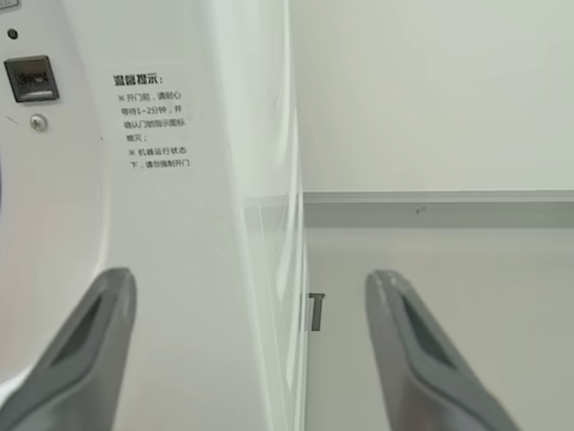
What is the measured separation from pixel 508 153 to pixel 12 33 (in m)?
0.736

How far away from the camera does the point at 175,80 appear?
248 mm

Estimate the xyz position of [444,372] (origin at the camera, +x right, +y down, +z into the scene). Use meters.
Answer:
(0.023, 0.023, 0.088)

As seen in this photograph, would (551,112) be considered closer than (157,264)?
No

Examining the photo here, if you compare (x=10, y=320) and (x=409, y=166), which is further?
(x=409, y=166)

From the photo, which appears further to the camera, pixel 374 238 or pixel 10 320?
pixel 374 238

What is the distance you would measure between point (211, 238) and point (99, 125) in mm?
73

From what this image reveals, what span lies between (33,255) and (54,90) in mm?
97

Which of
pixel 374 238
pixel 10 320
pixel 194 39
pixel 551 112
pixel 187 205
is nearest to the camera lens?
pixel 194 39

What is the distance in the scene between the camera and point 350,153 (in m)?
0.883

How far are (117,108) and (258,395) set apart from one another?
0.594 feet

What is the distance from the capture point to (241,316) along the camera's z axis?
307 mm

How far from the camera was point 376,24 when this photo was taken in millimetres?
786

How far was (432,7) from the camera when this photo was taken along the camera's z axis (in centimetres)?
77.0

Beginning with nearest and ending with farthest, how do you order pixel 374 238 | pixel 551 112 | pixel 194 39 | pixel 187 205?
pixel 194 39, pixel 187 205, pixel 551 112, pixel 374 238

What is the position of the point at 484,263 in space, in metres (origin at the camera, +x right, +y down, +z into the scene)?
(0.282, 0.070, 0.886)

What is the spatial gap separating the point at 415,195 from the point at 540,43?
0.829 ft

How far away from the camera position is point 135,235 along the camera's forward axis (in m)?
0.284

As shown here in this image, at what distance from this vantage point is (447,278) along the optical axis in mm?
860

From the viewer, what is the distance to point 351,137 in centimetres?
86.9

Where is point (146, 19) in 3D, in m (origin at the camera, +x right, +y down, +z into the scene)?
(-0.056, -0.077, 0.237)

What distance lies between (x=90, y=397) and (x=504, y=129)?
0.838m

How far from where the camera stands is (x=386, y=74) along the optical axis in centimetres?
81.8
